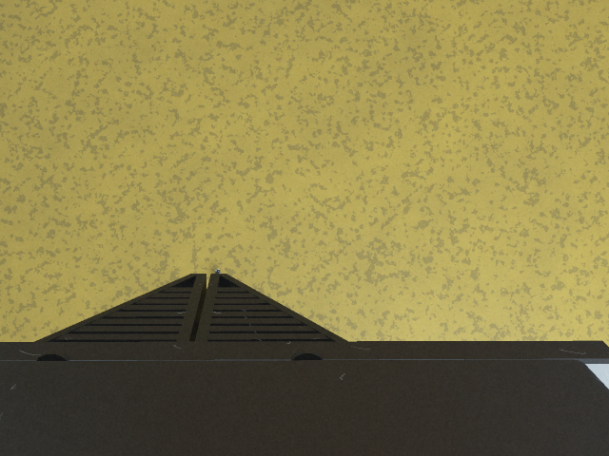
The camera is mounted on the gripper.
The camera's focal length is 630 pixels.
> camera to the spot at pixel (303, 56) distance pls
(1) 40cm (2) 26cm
(1)
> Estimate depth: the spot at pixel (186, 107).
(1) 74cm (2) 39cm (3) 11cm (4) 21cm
(2)
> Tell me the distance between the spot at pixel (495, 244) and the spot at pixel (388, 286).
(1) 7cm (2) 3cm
(1)
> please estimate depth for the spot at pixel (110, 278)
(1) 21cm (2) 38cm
(2)
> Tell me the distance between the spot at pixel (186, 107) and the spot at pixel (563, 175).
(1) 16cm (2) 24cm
(2)
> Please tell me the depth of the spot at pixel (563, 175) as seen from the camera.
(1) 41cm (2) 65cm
(1)
